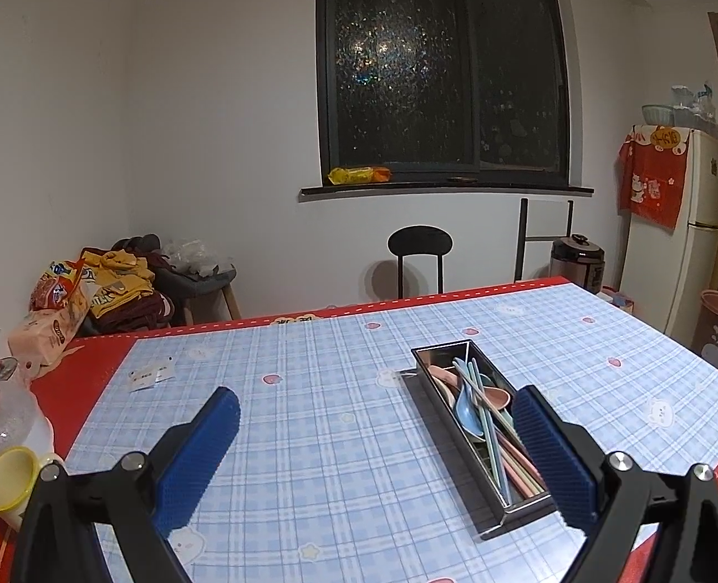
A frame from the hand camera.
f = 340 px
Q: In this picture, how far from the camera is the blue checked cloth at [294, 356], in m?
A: 0.55 m
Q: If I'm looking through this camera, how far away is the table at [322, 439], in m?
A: 0.38 m
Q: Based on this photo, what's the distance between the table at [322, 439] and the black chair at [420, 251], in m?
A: 1.01 m
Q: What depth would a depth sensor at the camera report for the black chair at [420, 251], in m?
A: 1.29 m
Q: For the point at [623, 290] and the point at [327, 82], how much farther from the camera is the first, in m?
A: 0.41 m
